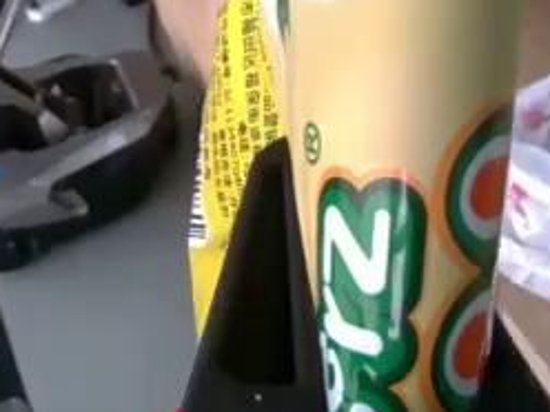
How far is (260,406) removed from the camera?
0.074 m

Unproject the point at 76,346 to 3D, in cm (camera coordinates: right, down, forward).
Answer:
(-42.3, 29.8, 151.4)

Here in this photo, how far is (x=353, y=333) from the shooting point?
0.066m

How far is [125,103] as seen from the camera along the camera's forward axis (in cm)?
173.0

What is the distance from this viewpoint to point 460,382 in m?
0.068

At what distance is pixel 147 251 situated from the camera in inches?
65.40

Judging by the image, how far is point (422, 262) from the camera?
0.062 metres

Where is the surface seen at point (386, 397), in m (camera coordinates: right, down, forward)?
(0.010, 0.018, 0.066)

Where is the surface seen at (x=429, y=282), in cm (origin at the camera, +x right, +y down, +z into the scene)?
(1.3, 0.7, 6.3)

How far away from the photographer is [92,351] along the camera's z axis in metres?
1.497

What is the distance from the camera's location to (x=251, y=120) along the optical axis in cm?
12.3

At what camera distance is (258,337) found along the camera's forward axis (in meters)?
0.084
